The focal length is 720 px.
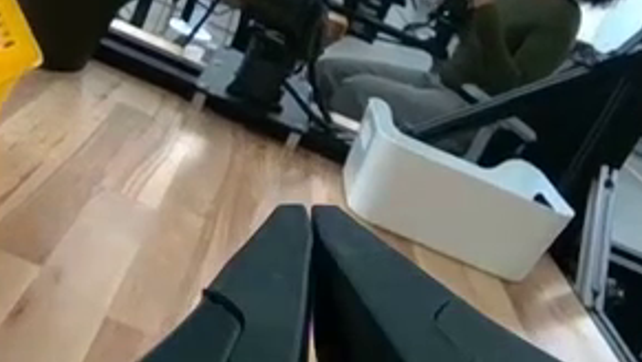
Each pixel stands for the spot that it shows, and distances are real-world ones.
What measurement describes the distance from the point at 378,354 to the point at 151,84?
704 mm

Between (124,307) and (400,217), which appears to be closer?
(124,307)

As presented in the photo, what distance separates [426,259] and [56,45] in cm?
39.2

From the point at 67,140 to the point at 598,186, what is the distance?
0.541m

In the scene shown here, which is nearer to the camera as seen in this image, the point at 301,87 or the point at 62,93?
the point at 62,93

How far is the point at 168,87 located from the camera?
29.37 inches

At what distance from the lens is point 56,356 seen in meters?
0.347

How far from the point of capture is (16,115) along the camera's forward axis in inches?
21.55

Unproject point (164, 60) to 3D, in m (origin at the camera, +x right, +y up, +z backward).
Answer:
(-0.175, 0.134, -0.777)

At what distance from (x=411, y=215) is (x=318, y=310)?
57.5 cm

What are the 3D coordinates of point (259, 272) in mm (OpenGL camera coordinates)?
(-7, -10, -81)

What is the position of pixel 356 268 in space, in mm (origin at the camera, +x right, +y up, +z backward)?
(4, -10, -84)

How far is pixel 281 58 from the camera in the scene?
74.2cm

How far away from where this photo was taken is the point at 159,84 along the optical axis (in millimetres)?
746

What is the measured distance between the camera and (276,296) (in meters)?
0.075

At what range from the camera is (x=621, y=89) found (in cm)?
75.9

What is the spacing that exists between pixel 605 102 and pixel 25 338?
62.9 cm

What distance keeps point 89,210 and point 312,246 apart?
414mm

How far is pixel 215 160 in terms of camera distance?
0.637 meters

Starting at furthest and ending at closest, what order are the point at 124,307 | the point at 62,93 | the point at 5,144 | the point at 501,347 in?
the point at 62,93, the point at 5,144, the point at 124,307, the point at 501,347

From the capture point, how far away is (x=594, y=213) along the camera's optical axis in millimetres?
772

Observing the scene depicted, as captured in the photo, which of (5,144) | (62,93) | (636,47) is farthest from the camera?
(636,47)

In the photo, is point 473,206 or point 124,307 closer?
point 124,307
